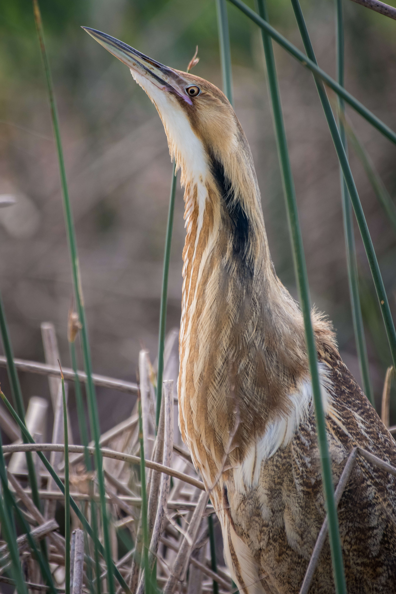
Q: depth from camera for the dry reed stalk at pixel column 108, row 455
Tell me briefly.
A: Close to 56.3 centimetres.
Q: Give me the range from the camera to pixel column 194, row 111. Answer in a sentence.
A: It's roughly 60.6 centimetres from the lens.
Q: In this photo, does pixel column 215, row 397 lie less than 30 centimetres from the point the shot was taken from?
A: no
